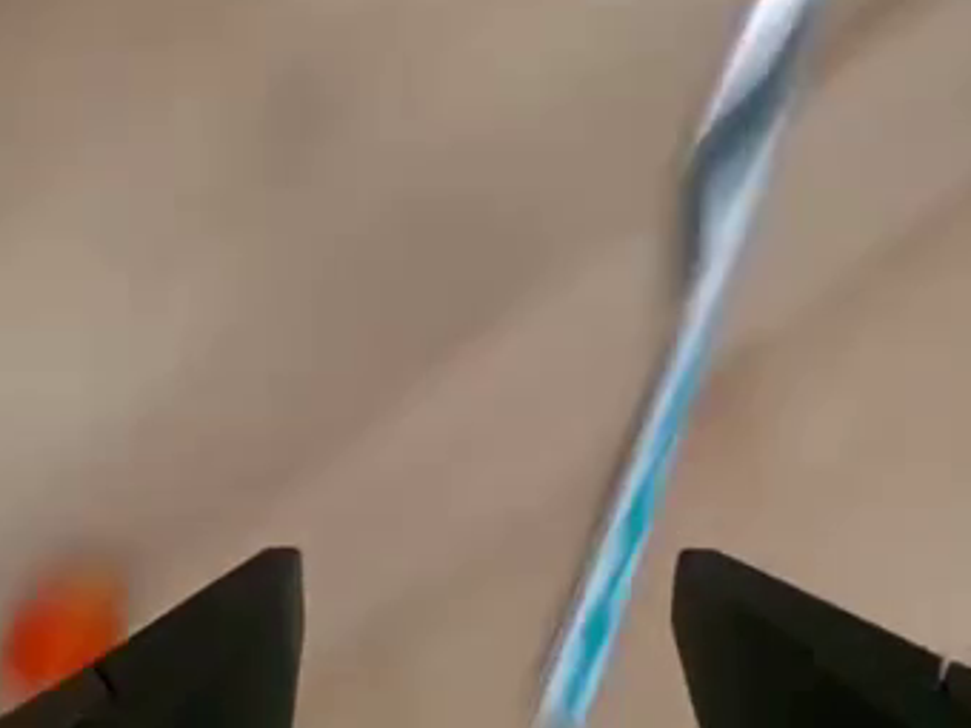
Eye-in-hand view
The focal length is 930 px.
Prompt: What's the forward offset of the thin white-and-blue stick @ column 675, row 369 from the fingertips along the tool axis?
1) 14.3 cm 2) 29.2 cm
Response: 1

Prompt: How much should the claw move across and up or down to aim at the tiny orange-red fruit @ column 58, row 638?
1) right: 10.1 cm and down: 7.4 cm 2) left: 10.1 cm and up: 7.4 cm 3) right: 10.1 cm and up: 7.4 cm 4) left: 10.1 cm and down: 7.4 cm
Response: 4

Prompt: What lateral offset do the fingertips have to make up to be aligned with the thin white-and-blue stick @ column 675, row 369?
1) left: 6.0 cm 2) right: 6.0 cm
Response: 2

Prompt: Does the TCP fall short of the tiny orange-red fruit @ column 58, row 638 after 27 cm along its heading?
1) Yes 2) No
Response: 2

